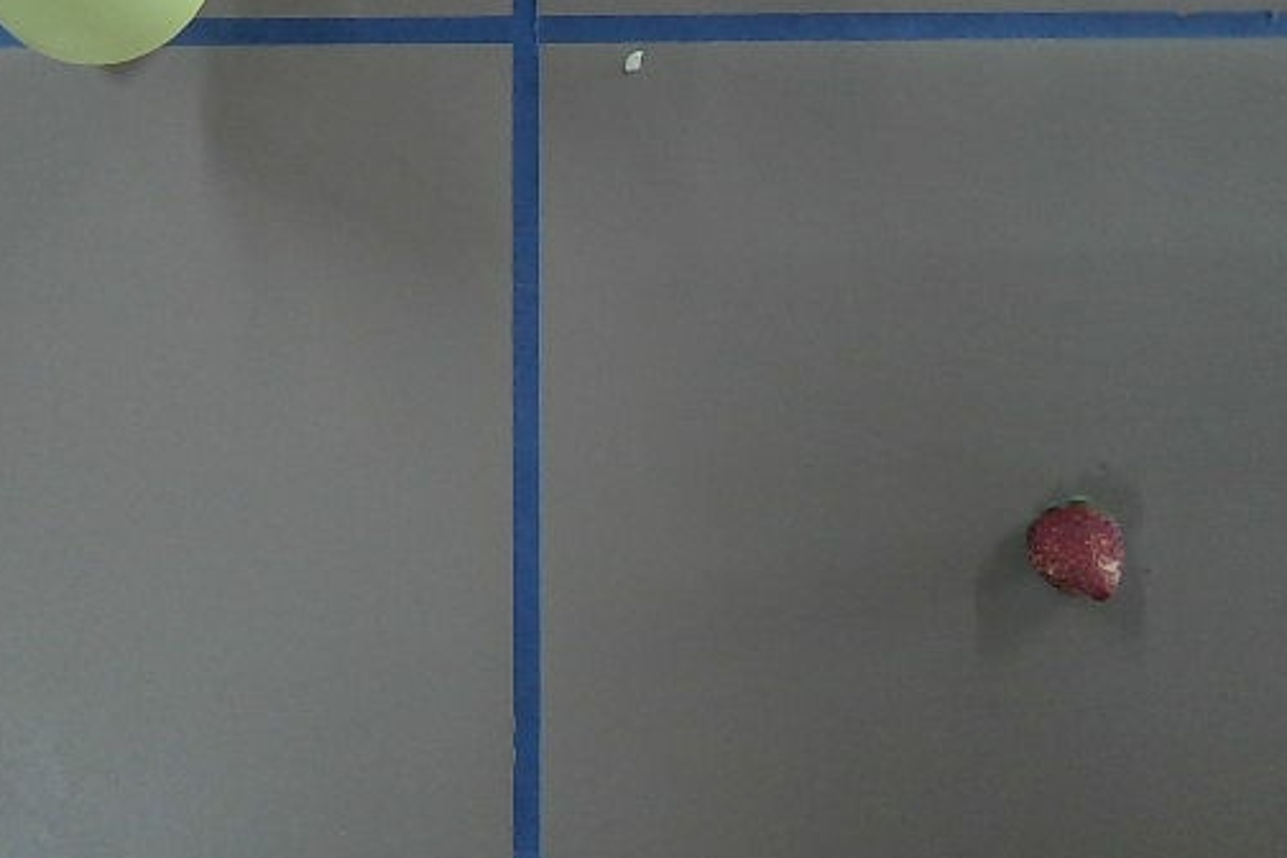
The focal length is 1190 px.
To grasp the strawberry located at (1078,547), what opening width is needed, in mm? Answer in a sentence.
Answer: The real width of the strawberry located at (1078,547) is roughly 32 mm.
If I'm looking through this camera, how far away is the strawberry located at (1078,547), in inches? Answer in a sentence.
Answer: The strawberry located at (1078,547) sits 15.6 in from the camera.
